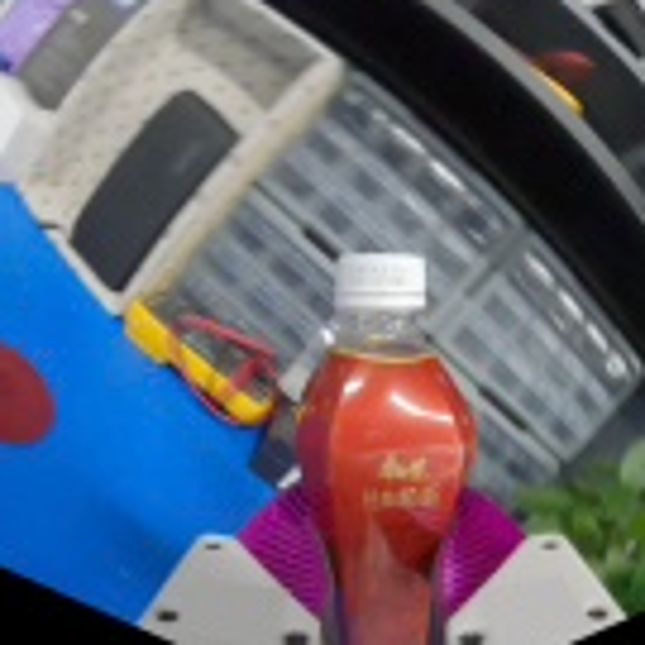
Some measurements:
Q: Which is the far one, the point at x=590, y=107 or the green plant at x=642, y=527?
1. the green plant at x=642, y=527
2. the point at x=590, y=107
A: 2. the point at x=590, y=107
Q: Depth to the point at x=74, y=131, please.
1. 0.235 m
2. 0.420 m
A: 2. 0.420 m
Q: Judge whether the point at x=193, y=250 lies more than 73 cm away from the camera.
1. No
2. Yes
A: 1. No
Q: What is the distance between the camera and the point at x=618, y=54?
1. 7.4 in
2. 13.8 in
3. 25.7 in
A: 2. 13.8 in
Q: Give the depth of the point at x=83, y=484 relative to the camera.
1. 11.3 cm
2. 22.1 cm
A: 2. 22.1 cm
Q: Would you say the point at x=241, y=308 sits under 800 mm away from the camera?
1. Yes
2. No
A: 1. Yes
